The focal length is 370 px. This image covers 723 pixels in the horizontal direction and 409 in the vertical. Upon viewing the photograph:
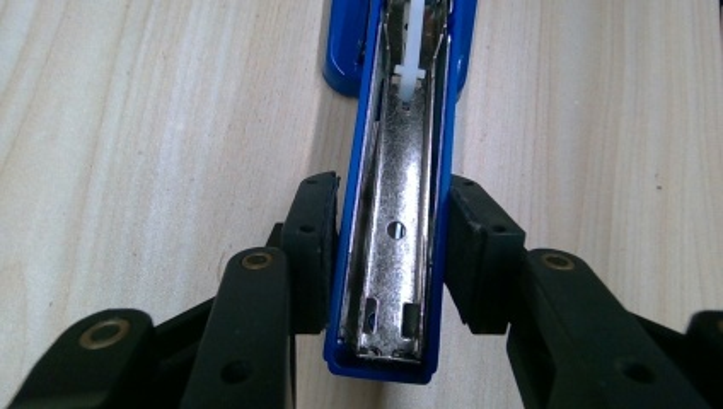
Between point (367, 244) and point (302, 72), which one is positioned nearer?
point (367, 244)

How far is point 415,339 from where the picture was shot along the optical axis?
79mm

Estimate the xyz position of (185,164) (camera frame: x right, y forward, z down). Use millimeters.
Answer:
(-57, 119, -13)

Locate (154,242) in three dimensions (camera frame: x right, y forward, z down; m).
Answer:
(-0.064, 0.113, 0.012)

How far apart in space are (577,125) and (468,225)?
0.304 ft

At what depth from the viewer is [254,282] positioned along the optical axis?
63mm

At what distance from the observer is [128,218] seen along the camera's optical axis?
11.4 cm

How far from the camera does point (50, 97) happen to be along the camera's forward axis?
118 millimetres

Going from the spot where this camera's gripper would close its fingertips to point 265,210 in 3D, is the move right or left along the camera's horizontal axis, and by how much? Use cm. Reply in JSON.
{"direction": "left", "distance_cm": 4.1}

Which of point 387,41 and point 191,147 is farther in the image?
point 191,147

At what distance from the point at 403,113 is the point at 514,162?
64 mm

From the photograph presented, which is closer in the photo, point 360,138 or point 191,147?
point 360,138

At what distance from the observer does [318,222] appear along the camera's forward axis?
75mm

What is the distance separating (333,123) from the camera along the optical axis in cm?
12.7

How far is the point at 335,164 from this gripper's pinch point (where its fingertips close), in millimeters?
28

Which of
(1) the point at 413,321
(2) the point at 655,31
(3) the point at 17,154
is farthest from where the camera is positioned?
(2) the point at 655,31

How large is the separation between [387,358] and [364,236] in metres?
0.027

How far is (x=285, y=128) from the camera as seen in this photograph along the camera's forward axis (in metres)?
0.125

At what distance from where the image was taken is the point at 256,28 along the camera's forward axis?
0.428 feet

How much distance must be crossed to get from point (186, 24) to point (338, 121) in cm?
6.3

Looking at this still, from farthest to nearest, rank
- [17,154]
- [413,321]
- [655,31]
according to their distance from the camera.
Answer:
[655,31] → [17,154] → [413,321]

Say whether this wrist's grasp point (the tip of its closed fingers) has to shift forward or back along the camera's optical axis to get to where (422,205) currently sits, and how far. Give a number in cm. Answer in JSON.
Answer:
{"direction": "back", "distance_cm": 2.8}

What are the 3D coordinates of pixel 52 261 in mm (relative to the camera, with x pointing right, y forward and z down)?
(-92, 109, 17)

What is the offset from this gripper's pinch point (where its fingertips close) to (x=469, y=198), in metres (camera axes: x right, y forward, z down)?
(0.014, -0.030, -0.003)

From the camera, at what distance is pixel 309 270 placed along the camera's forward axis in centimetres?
7.2

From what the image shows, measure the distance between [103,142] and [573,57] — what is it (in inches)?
6.75

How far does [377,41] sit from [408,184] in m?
0.035
